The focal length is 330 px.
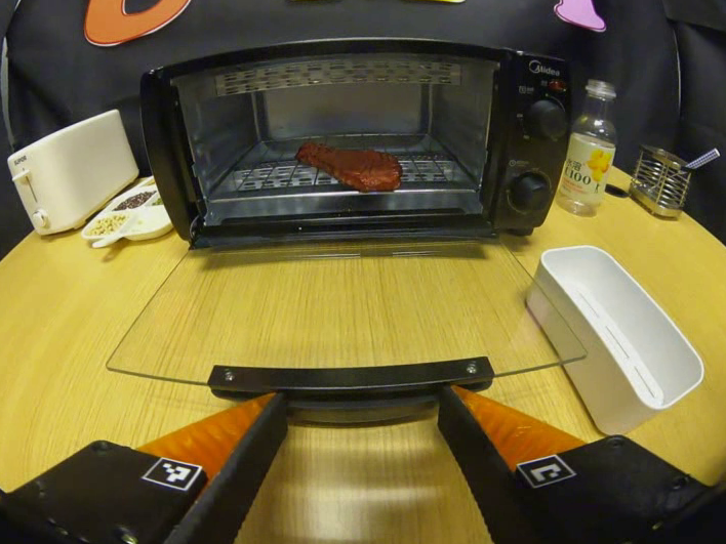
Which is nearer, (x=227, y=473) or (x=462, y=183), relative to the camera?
(x=227, y=473)

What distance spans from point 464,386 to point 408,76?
0.966ft

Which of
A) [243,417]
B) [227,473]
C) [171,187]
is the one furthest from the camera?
[171,187]

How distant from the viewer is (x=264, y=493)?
121 millimetres

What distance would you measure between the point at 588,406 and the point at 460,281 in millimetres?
142

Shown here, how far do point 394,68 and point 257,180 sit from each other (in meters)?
0.182

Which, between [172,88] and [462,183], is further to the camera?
[462,183]

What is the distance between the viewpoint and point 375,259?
0.272 m

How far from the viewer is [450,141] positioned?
0.321 meters

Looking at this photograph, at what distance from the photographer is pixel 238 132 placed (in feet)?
1.064

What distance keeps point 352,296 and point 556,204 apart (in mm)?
284

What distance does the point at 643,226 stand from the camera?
0.978ft

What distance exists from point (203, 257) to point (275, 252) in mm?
71

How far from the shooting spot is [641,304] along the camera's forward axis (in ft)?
0.510

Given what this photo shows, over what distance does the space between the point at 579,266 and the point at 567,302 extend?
7.2 centimetres

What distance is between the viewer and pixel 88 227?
30.6cm

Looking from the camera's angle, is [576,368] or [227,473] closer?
[227,473]

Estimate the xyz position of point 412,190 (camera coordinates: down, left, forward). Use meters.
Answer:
(-0.078, -0.042, 0.264)

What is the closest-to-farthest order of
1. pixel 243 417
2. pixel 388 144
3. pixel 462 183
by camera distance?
pixel 243 417 → pixel 462 183 → pixel 388 144

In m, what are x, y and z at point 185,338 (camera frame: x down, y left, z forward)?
(0.055, 0.125, 0.203)

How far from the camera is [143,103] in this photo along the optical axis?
0.170 m

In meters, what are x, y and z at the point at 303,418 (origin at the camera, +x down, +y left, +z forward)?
(0.085, 0.030, 0.149)

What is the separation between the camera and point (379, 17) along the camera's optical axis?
0.382 metres
